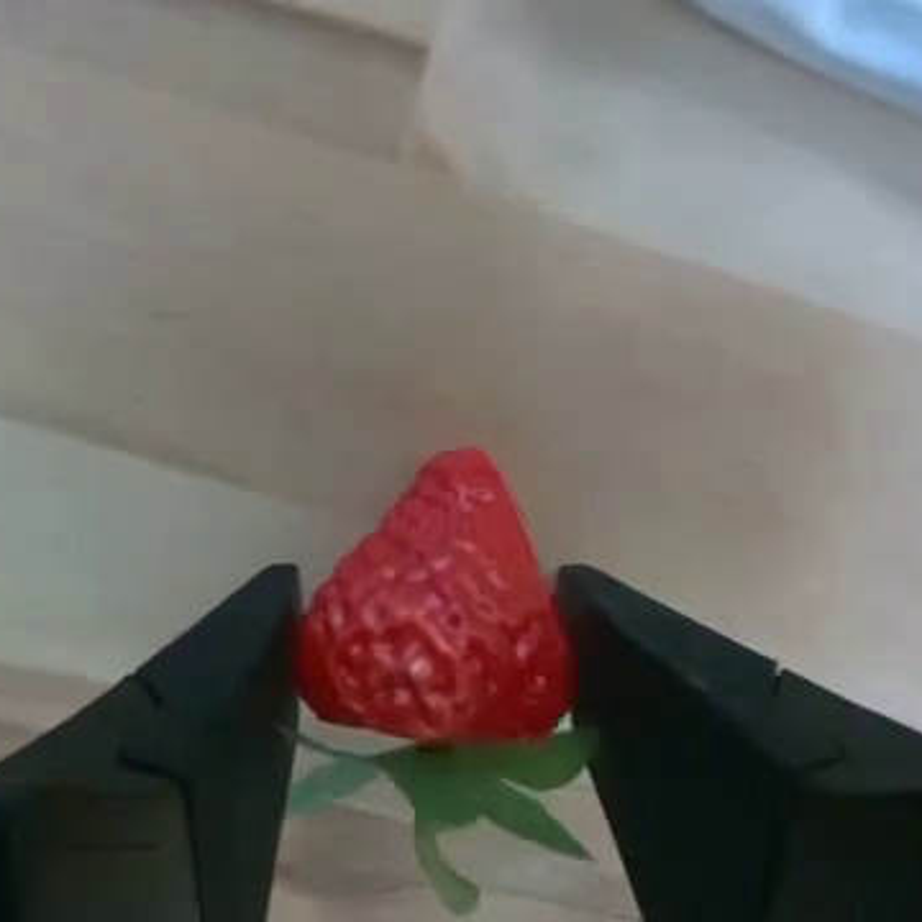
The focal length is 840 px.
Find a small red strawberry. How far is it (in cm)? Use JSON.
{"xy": [434, 644], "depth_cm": 8.5}
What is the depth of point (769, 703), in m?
0.071
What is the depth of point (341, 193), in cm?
9.9
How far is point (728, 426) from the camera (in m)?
0.106
